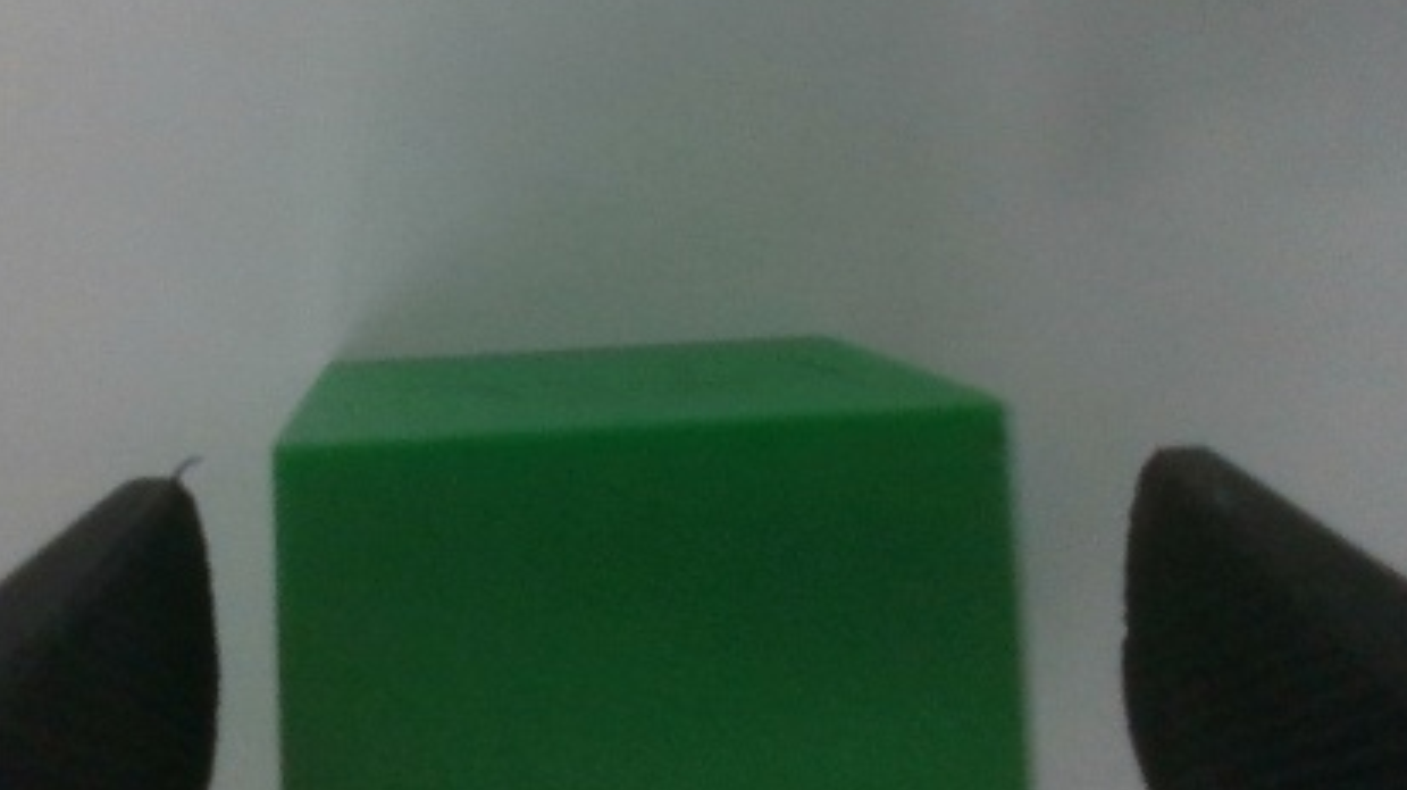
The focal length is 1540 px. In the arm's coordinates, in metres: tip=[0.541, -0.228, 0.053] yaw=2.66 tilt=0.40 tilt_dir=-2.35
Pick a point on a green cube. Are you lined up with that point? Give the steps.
Green cube: pixel (655, 570)
Spot straight below the gripper: (685, 562)
Offset right in the image ≈ -0.003 m
Offset up in the image ≈ 0.001 m
Image right, in the arm's axes = (cos(yaw), sin(yaw)) = (cos(2.66), sin(2.66)) = (-0.886, 0.463)
Image up, in the arm's axes = (-sin(yaw), cos(yaw)) = (-0.463, -0.886)
Move = offset right × image right + offset up × image up = -0.003 × (-0.886, 0.463) + 0.001 × (-0.463, -0.886) = (0.002, -0.002) m
Target = tip + move = (0.541, -0.228) + (0.002, -0.002) = (0.543, -0.230) m
Length of the move = √(0.002² + (-0.002)²) = 0.003 m
Lined up (within 0.02 m)? 0.003 < 0.02, so yes
